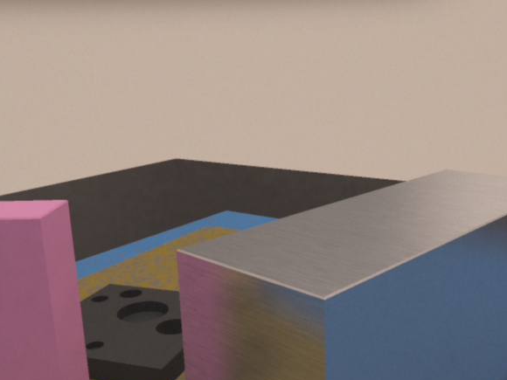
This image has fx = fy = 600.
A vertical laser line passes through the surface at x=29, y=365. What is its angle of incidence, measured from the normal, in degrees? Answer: 90°
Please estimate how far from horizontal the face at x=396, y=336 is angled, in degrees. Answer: 90°
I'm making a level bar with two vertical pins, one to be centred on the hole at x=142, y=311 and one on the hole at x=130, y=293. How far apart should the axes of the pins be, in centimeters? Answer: 4 cm
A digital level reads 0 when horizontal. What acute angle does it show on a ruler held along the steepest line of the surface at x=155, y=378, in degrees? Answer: 90°
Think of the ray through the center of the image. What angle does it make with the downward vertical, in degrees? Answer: 78°
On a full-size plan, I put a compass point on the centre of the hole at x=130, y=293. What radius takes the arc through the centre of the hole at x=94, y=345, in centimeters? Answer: 10 cm
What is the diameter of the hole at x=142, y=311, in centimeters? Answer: 4 cm
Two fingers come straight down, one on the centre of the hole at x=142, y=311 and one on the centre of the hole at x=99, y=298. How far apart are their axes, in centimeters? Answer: 5 cm
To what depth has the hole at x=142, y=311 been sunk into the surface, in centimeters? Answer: 1 cm
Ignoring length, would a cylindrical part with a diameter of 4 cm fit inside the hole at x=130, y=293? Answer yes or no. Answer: No
